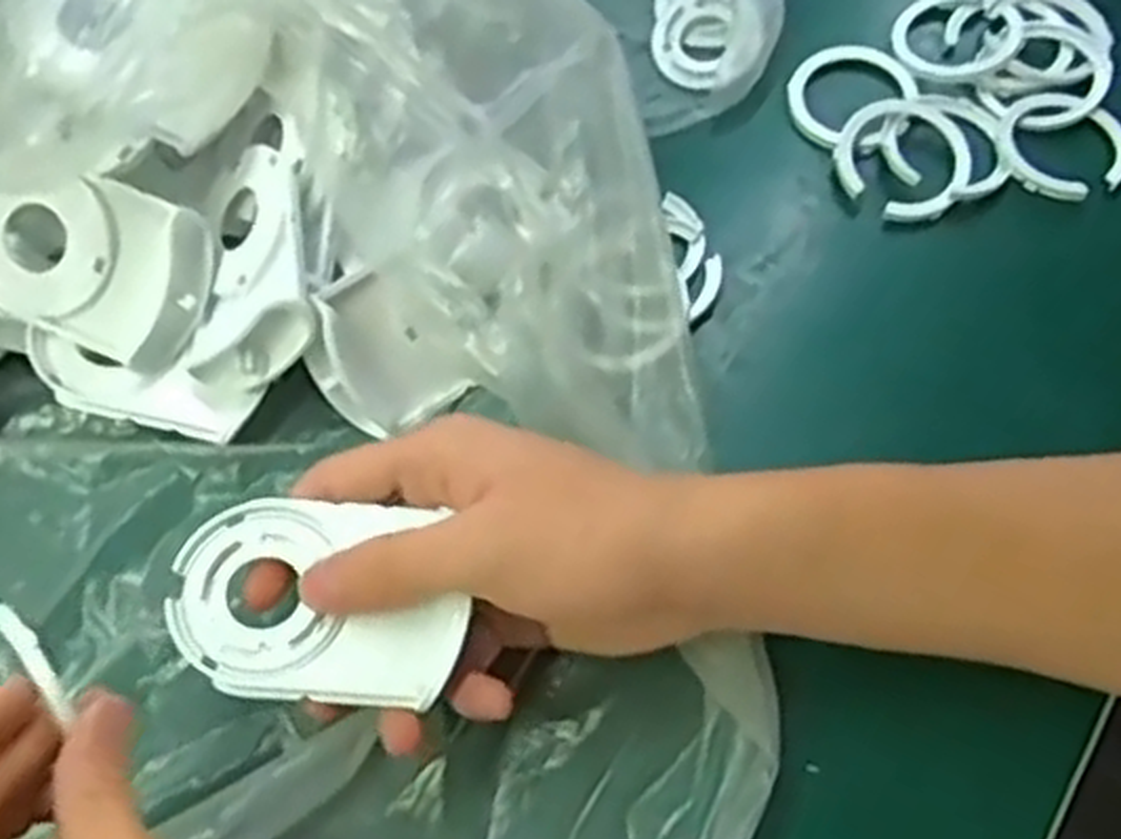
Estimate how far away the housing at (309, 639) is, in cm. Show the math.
Edge pixels: (164, 600), (469, 625)
Physical size ≈ 8.7 cm
Size in the image = √((469 − 164)² + (625 − 600)²) = 306 px
Focal length ≈ 1200 px
Depth = focal length × physical size / size in the image = 1200 × 8.7 / 306 = 34.1 cm
